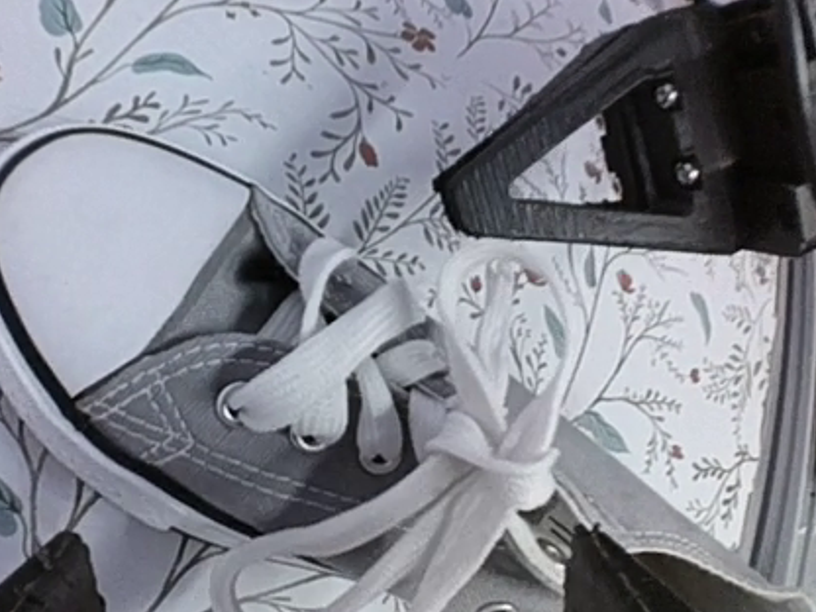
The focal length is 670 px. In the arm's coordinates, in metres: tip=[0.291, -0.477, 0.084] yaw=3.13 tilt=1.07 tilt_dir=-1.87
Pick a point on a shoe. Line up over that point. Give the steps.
Shoe: pixel (175, 332)
Going straight down, the gripper lands at: (198, 581)
Error right in the picture ~ -0.021 m
Error up in the picture ~ 0.048 m
Picture right, in the arm's axes = (cos(yaw), sin(yaw)) = (cos(3.13), sin(3.13)) = (-1.000, 0.012)
Picture up, in the arm's axes = (-sin(yaw), cos(yaw)) = (-0.012, -1.000)
Move = error right * picture right + error up * picture up = -0.021 * (-1.000, 0.012) + 0.048 * (-0.012, -1.000) = (0.020, -0.048) m
New position = tip + move = (0.291, -0.477) + (0.020, -0.048) = (0.311, -0.525) m
Distance to move = sqrt(0.020**2 + (-0.048)**2) = 0.052 m
Lined up before moving (within 0.02 m)? 0.052 >= 0.02, so no
